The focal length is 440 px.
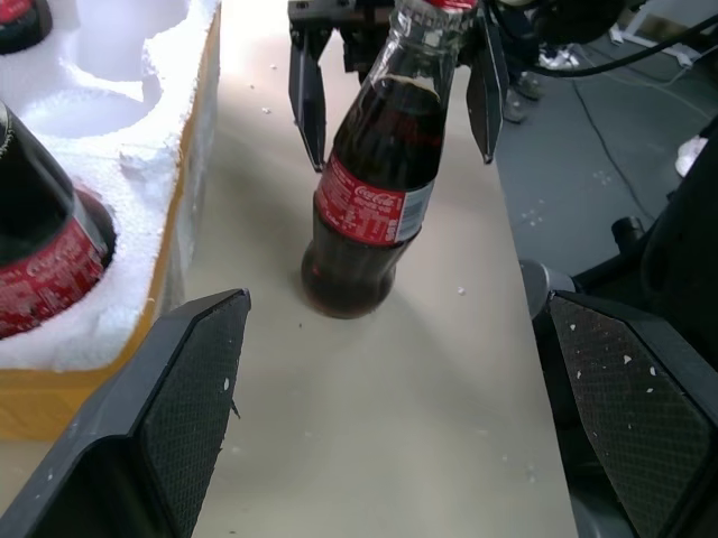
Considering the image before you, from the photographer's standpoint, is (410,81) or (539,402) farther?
(539,402)

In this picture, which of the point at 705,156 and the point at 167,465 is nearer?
the point at 167,465

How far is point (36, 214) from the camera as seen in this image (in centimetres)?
11.8

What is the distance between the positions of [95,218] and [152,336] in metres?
0.10

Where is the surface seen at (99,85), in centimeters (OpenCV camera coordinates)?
(-13.4, -9.7, 22.9)

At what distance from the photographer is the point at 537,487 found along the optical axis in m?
0.23

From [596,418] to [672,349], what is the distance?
0.067 feet

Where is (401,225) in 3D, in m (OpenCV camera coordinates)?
(0.019, -0.020, 0.197)

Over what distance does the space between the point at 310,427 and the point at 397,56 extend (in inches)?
6.83

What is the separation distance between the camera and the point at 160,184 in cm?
16.3

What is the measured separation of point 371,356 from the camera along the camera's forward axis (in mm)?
253

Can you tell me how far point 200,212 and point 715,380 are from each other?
10.23 inches

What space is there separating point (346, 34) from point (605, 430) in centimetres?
21.7

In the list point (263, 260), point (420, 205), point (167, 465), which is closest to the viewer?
point (167, 465)

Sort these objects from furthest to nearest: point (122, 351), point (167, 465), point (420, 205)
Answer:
point (420, 205)
point (122, 351)
point (167, 465)

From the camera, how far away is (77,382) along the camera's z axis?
125 millimetres

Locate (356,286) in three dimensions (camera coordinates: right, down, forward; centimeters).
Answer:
(-0.1, 0.8, 23.3)

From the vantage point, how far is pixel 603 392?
8.0 cm

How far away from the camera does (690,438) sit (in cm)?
6.0

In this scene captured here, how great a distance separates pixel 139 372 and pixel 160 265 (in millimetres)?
94

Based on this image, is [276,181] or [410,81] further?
[276,181]

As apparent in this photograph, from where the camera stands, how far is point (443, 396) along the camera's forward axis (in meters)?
0.25

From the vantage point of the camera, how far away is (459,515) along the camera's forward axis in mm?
216
